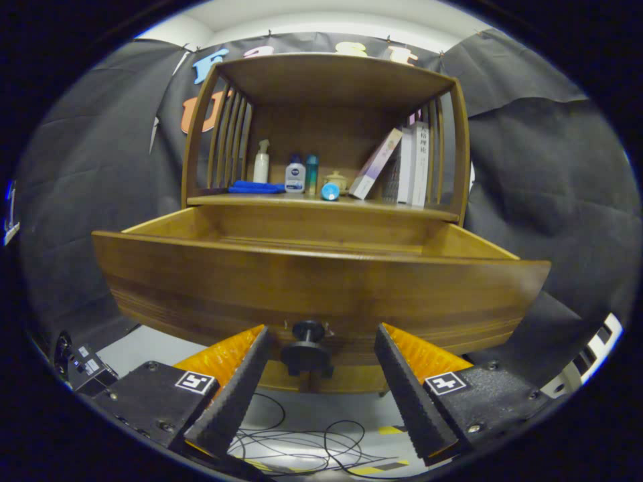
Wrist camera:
Prompt: What's the depth of the slim teal bottle at (311, 173) in this frame (centimetres)? Just the number.
Response: 66.4

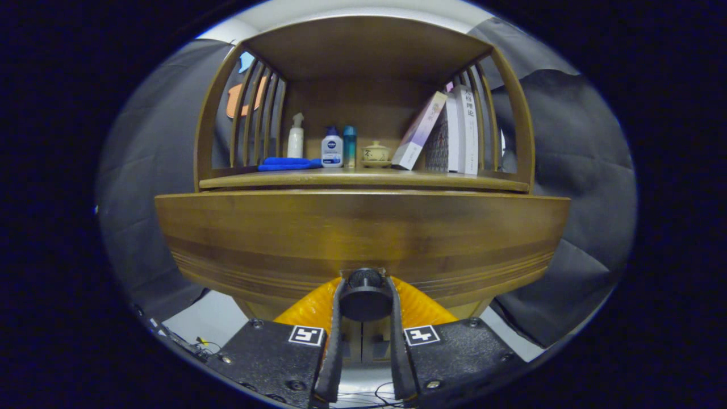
Prompt: What's the depth of the blue cap at (333, 131) in this frame (centimetres)? Just the number.
Response: 48.0

